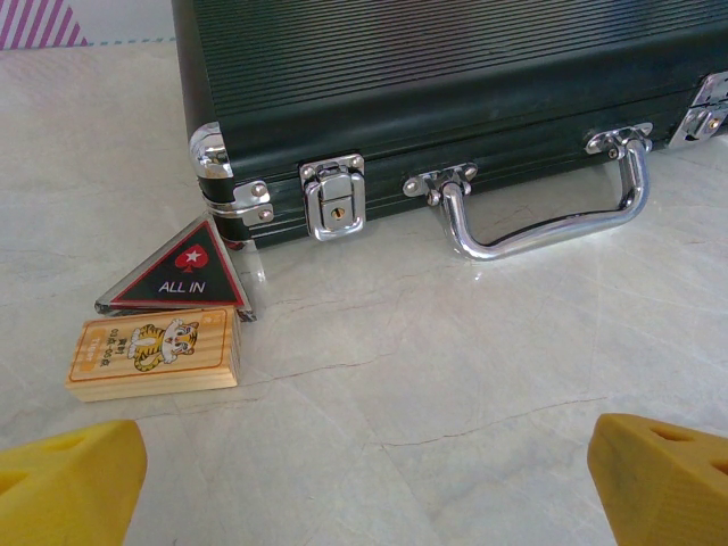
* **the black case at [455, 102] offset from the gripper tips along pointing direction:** 127 millimetres
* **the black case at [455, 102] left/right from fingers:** right: 37 millimetres
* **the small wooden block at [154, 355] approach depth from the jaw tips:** 67 millimetres
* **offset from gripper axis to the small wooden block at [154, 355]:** left: 78 millimetres; down: 28 millimetres
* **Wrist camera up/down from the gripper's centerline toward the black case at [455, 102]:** up
